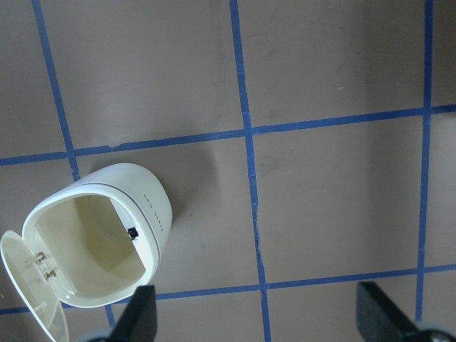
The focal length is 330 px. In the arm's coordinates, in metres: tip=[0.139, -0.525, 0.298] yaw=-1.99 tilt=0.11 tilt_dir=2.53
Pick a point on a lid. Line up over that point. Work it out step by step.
Lid: pixel (37, 292)
Going straight down, the gripper lands at: (243, 169)
Error right in the image ≈ -0.202 m
Error up in the image ≈ -0.085 m
Image right, in the arm's axes = (cos(yaw), sin(yaw)) = (cos(-1.99), sin(-1.99)) = (-0.407, -0.913)
Image up, in the arm's axes = (-sin(yaw), cos(yaw)) = (0.913, -0.407)
Move = error right × image right + error up × image up = -0.202 × (-0.407, -0.913) + (-0.085) × (0.913, -0.407) = (0.005, 0.219) m
New position = tip + move = (0.139, -0.525) + (0.005, 0.219) = (0.144, -0.306) m
Length of the move = √(0.005² + 0.219²) = 0.219 m
Lined up before the move (within 0.02 m)? 0.219 ≥ 0.02, so no
